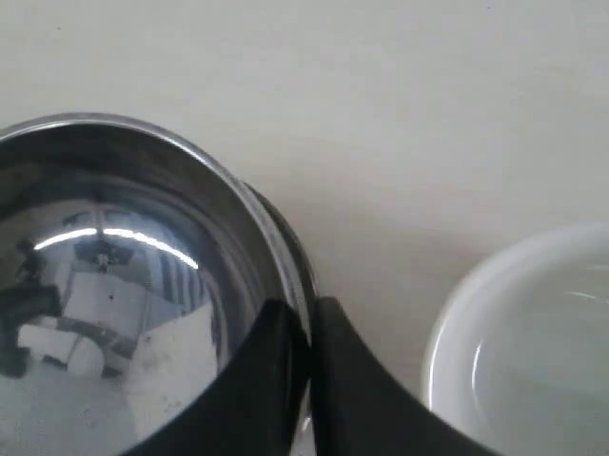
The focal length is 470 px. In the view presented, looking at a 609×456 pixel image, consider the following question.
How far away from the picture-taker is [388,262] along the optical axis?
0.750 ft

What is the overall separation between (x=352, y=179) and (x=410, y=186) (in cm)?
2.9

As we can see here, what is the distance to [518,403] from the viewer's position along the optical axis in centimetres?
20.5

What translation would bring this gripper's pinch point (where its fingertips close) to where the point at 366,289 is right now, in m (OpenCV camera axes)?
(0.031, 0.007, 0.107)

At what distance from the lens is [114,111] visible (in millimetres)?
276

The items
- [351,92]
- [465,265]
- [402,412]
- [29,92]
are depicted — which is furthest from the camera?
[29,92]

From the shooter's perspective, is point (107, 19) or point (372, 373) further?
point (107, 19)

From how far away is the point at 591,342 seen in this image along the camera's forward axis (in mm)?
206

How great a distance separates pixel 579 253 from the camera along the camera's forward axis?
19.6 centimetres

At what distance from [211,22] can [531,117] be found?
0.183 meters

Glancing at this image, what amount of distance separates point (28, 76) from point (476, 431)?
31.4 cm

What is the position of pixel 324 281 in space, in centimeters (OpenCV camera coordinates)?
(1.1, 3.6, 23.2)

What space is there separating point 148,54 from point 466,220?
0.665ft

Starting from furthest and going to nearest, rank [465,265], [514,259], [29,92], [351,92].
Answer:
1. [29,92]
2. [351,92]
3. [465,265]
4. [514,259]

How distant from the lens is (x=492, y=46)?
24.4 cm

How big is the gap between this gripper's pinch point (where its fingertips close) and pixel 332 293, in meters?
0.111

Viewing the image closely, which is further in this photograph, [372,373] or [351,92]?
[351,92]

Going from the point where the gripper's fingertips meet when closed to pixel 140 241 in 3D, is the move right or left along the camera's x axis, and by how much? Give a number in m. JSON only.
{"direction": "left", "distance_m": 0.053}

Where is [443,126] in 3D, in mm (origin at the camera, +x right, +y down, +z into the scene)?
(71, -42, 239)

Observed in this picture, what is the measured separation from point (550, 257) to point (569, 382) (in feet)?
0.183

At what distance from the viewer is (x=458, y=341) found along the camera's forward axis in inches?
8.29

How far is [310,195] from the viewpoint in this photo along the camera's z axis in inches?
9.57

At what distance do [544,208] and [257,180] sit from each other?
141 millimetres

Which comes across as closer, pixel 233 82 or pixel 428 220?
pixel 428 220

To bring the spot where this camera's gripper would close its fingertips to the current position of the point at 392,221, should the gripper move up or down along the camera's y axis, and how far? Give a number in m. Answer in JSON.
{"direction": "up", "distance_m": 0.025}

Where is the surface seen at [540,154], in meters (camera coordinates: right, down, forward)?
(0.114, -0.026, 0.228)

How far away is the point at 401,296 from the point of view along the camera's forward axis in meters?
0.224
